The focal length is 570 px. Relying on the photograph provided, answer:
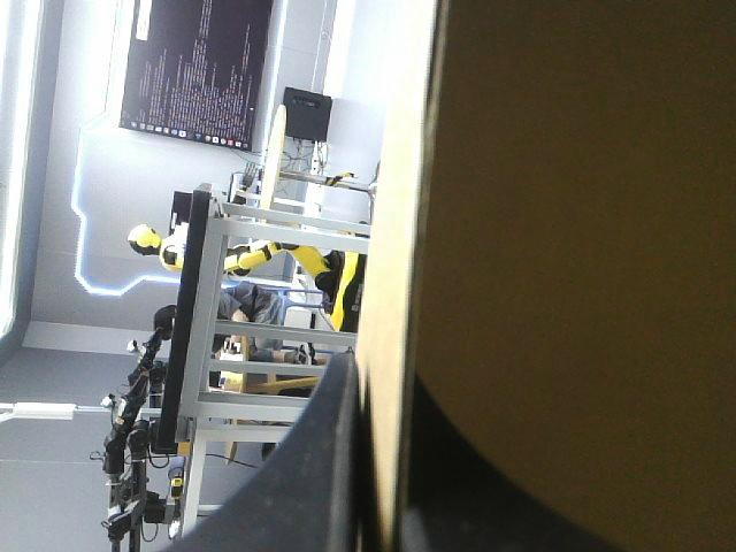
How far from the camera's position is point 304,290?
4.628m

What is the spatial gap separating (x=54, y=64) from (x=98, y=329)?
2.584 m

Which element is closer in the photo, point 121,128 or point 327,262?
point 327,262

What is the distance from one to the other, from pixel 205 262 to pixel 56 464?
299.4 centimetres

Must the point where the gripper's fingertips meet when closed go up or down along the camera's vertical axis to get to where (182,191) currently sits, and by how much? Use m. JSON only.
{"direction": "up", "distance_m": 0.608}

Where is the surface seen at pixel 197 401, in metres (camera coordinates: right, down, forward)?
(-0.520, 0.483, 1.787)

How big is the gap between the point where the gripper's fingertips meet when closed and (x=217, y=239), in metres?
1.674

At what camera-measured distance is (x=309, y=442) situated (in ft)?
0.274

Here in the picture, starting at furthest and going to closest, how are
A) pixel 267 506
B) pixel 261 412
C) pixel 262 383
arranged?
pixel 262 383 → pixel 261 412 → pixel 267 506

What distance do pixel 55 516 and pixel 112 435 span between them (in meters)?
2.121

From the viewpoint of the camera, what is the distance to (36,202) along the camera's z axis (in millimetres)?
5459

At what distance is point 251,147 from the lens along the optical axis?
590.8cm

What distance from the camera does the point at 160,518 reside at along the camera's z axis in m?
2.012

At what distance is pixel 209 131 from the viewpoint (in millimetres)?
5792

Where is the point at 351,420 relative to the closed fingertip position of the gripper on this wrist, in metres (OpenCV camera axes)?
(-0.004, -0.004, -0.029)

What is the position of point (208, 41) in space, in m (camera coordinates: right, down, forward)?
(-1.529, -2.037, 5.658)

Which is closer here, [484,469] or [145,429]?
[484,469]

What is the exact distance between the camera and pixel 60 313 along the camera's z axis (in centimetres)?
575.7

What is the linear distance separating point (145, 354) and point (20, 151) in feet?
12.159

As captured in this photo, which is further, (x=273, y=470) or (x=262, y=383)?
(x=262, y=383)

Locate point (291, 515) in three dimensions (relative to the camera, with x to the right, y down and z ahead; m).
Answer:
(-0.008, 0.031, 0.065)

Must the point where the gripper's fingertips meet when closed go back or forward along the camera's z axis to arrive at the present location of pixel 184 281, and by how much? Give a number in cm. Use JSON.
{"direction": "forward", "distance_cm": 159.6}

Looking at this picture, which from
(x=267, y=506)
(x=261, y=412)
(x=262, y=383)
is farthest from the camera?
(x=262, y=383)

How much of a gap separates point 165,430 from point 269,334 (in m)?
0.937

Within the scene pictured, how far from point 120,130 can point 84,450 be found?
3033 mm

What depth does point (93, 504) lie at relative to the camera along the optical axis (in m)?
3.553

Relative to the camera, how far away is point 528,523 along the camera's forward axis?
62 millimetres
